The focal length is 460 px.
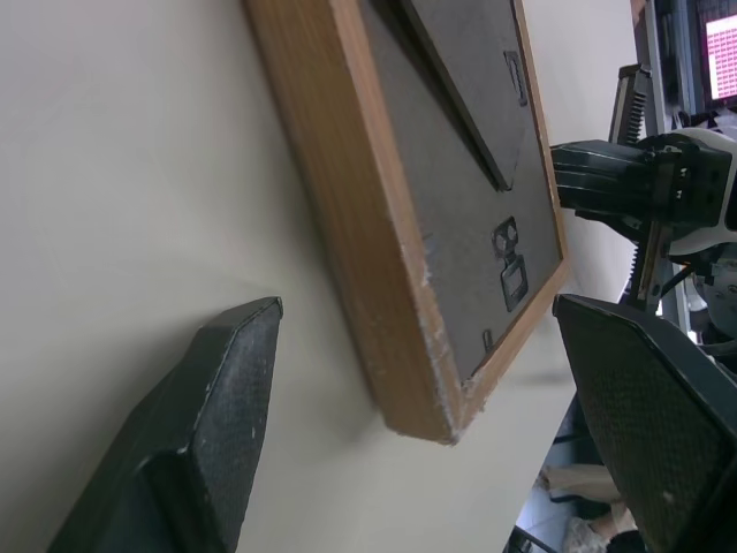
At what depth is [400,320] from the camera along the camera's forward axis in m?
0.103

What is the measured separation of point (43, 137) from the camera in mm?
71

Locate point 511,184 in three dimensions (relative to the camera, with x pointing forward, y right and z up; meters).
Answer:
(0.153, 0.048, 0.032)

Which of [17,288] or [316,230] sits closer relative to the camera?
[17,288]

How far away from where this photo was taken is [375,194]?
3.72 inches

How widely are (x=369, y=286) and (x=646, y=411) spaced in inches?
2.30

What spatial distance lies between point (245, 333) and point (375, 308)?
37 mm

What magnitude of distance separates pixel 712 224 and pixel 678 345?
0.580 feet

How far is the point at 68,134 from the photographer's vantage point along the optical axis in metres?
0.074

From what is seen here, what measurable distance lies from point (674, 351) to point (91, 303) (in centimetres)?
9.4

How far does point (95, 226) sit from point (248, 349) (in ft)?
0.111

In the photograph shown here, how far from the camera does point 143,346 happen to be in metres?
0.083

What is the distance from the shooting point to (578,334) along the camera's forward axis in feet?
0.295

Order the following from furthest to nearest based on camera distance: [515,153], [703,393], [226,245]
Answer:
[515,153], [226,245], [703,393]

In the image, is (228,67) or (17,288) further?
(228,67)

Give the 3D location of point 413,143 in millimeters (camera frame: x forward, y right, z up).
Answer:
(107, 11, 32)

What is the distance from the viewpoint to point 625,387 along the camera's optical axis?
7.4 cm

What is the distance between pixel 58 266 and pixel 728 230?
256 millimetres

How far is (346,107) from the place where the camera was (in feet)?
0.300

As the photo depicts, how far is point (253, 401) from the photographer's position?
78 millimetres

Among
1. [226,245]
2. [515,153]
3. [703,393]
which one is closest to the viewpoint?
[703,393]

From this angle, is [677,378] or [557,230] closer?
[677,378]

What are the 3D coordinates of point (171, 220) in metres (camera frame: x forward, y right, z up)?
(0.086, -0.038, 0.011)
